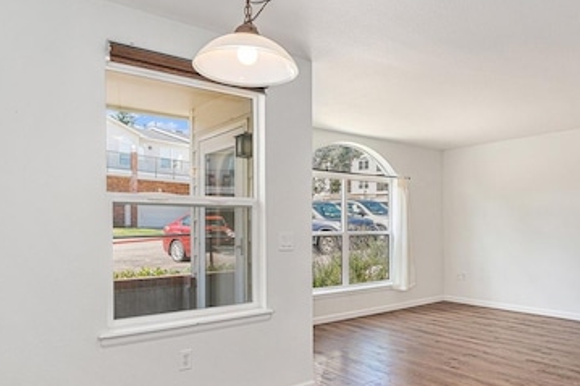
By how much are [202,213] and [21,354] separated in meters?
1.26

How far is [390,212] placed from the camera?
711 centimetres

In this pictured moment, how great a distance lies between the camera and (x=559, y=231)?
593 cm

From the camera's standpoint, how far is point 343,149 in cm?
673

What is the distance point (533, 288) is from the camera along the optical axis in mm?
6181

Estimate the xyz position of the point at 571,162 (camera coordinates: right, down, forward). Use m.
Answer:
(3.74, -0.41, 5.85)

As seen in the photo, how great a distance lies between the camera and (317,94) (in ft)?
15.2

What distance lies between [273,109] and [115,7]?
113cm

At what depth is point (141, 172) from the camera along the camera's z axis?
121 inches

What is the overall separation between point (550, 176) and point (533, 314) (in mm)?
1926

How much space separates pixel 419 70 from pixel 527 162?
3.49 m

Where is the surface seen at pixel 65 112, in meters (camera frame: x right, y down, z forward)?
(-1.19, -0.42, 2.78)

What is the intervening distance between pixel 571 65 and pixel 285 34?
2258mm

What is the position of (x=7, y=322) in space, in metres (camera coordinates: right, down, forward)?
(-1.40, 0.66, 2.55)

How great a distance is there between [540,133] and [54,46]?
5.71 meters

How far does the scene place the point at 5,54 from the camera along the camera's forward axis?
2660 mm

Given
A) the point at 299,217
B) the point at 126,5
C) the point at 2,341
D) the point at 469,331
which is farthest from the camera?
the point at 469,331

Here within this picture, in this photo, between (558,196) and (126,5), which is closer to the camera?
(126,5)

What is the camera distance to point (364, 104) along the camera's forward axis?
4.92 meters

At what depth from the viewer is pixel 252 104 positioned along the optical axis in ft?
11.5

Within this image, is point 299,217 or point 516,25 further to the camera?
point 299,217

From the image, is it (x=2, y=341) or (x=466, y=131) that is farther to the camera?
(x=466, y=131)

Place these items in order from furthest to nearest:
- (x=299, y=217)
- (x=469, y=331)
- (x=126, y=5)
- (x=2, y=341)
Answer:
(x=469, y=331)
(x=299, y=217)
(x=126, y=5)
(x=2, y=341)
